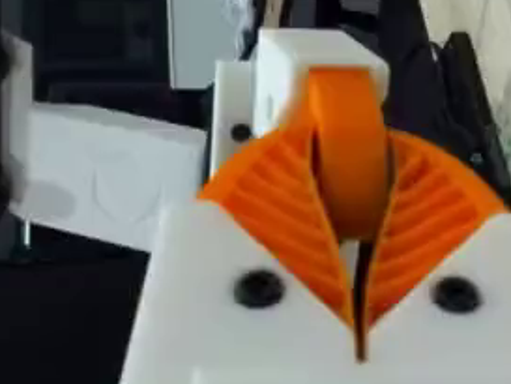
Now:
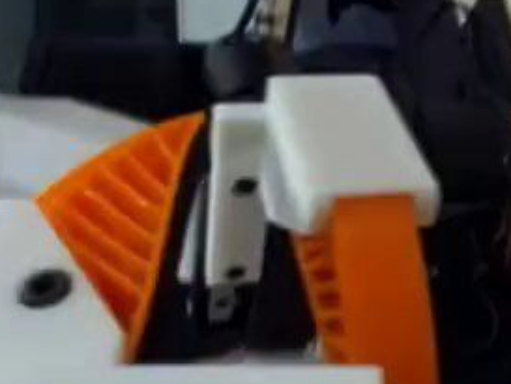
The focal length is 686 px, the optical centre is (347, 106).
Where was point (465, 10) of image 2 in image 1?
[437, 49]
